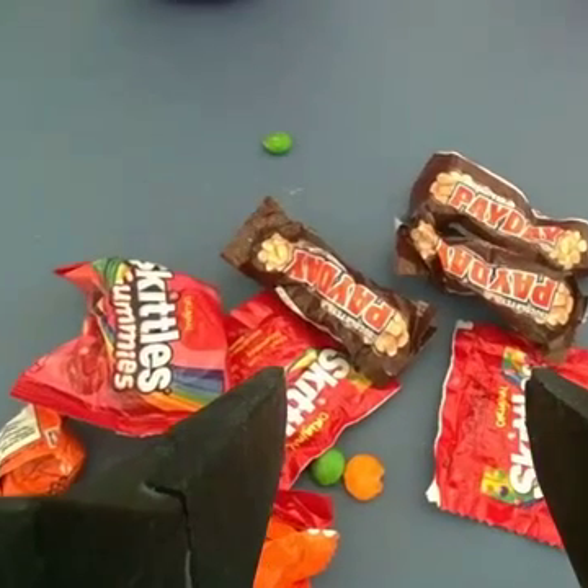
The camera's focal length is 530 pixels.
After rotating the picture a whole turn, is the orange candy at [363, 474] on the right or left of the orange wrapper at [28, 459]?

right

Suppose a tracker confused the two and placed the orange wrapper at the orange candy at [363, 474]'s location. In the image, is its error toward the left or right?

right

